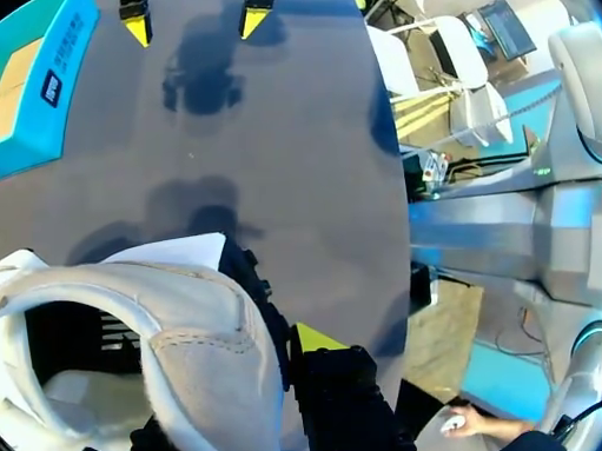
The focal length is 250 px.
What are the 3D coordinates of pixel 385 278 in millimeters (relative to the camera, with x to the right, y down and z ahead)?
(168, 102, 462)

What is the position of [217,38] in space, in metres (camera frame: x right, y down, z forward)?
(-0.146, -0.358, 0.355)

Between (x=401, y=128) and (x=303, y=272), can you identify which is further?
(x=401, y=128)

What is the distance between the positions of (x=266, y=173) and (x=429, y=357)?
1.969m

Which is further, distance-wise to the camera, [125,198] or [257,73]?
[257,73]

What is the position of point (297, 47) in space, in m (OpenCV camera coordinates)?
(0.003, -0.357, 0.409)

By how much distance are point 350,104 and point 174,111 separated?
0.322m

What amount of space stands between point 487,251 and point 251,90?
2.217 feet

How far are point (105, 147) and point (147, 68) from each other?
6.36 inches

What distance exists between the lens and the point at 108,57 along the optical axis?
0.921 ft

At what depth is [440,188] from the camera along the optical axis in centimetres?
83.8

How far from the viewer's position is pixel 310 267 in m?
0.408

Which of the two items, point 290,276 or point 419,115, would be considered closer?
point 290,276

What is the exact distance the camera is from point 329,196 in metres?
0.421

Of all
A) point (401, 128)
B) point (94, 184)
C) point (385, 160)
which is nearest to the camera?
point (94, 184)

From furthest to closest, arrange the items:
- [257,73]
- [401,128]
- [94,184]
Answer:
[401,128], [257,73], [94,184]

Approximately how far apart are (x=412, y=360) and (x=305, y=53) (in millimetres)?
1917

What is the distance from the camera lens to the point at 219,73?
358 mm

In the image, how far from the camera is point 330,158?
423 mm

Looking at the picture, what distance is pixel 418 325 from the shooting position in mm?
1519

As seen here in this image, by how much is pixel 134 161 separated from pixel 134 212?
8.0 centimetres

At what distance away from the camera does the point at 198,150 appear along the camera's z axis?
34.9 cm

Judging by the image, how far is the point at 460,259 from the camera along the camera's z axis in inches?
25.95
